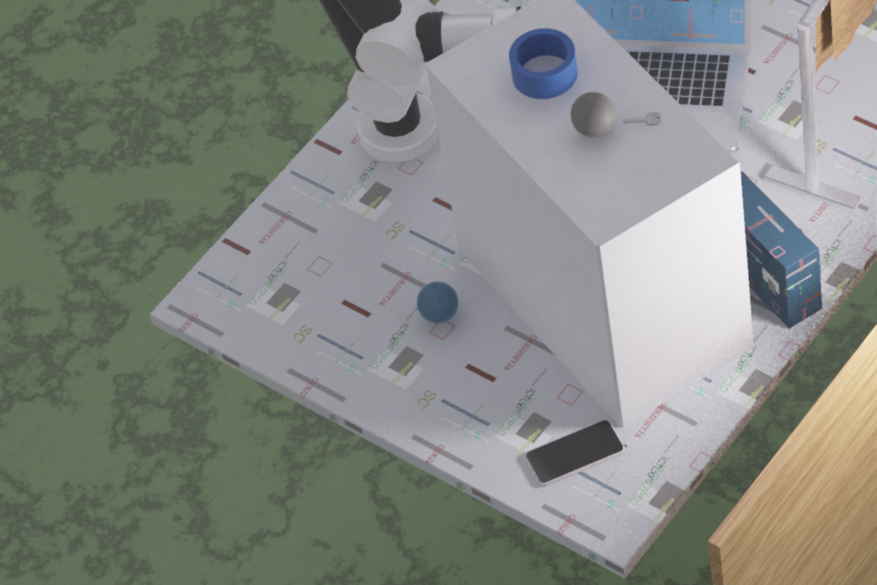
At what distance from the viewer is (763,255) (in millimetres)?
5146

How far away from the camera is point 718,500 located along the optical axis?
5881 mm

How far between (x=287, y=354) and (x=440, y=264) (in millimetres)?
291

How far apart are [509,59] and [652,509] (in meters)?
0.708

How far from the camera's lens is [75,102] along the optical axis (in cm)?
665.3

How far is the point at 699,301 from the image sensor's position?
5027mm

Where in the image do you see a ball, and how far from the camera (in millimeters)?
(593, 114), 4868 millimeters

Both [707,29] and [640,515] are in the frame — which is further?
[707,29]

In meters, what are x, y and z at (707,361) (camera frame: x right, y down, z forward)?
(0.413, 0.106, 5.148)

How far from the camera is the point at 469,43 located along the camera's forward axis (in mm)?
5062

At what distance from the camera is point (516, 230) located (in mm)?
5076

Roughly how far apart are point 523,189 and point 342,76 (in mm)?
1719

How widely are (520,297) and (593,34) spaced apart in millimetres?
452

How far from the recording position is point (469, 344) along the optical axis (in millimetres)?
5268

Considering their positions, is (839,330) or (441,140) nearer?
(441,140)

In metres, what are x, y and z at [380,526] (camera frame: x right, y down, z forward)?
(-0.103, 0.413, 5.934)

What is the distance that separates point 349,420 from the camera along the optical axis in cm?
520.4

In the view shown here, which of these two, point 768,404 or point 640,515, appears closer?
point 640,515

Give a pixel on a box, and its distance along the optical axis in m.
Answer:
(779, 259), 5.106 m
